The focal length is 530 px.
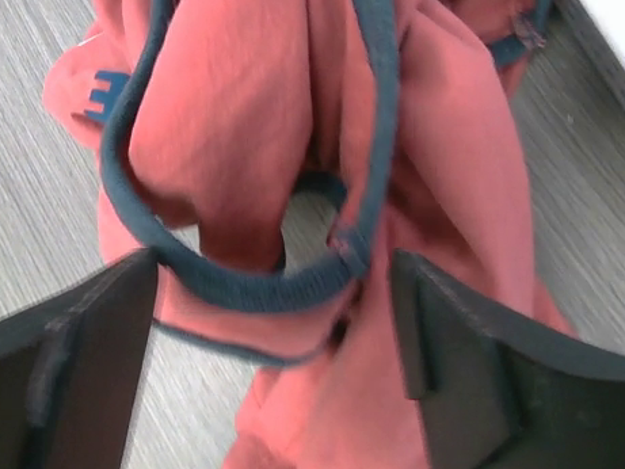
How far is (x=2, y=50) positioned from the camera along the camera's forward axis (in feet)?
0.992

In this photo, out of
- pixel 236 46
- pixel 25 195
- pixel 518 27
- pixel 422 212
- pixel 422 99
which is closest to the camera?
pixel 236 46

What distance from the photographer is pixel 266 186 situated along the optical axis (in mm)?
151

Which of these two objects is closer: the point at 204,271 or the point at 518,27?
the point at 204,271

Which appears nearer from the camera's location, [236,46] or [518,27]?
[236,46]

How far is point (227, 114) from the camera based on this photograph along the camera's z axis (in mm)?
136

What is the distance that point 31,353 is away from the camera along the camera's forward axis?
0.255ft

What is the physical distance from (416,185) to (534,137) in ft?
0.393

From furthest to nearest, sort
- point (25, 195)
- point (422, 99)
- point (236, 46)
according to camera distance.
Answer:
point (25, 195) → point (422, 99) → point (236, 46)

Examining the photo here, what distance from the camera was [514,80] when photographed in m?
0.253

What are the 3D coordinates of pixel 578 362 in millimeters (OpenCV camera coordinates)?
(37, 18, 77)

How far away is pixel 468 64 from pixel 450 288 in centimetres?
7.3

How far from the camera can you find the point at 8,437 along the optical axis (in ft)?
0.234

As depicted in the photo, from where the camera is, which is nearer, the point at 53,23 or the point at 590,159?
the point at 590,159

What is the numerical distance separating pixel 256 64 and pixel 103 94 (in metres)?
0.125

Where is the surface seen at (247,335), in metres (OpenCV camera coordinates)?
(-0.020, 0.031, 0.163)

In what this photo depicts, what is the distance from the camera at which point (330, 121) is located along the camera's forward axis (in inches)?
5.91

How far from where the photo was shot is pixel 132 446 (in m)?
0.284

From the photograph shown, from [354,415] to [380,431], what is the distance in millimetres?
11

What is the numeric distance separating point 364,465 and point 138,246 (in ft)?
0.376

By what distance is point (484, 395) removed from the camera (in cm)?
9.1

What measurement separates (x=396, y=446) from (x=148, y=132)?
0.456 ft

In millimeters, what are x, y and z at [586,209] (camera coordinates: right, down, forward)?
(129, -12, 256)
